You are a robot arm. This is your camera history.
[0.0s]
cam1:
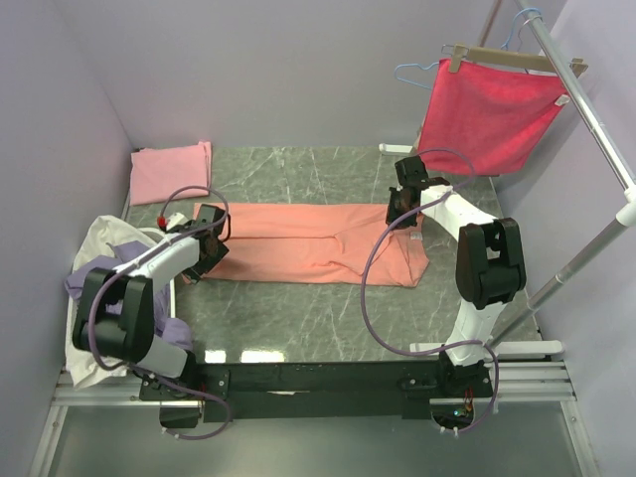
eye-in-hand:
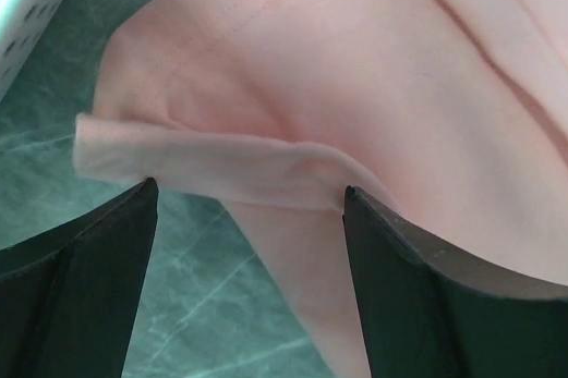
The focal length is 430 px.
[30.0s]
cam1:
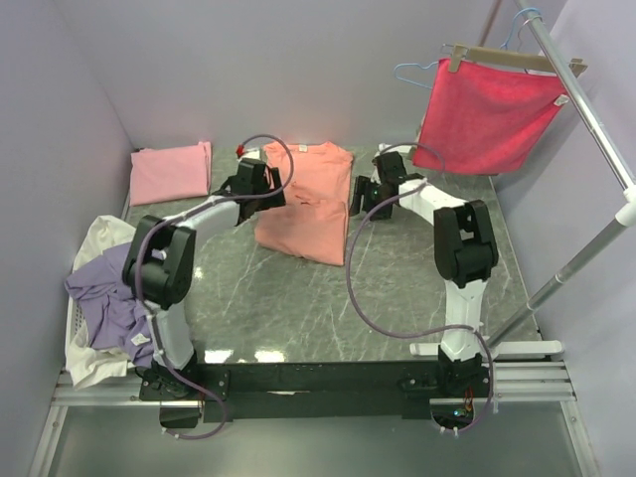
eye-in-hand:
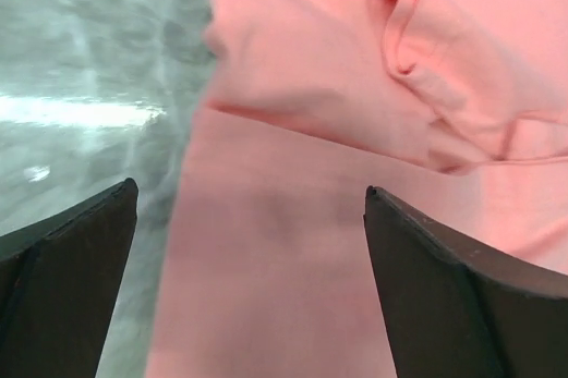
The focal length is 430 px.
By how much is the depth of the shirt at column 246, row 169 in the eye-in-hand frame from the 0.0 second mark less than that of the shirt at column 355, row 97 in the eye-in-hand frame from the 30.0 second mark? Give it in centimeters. 4.6
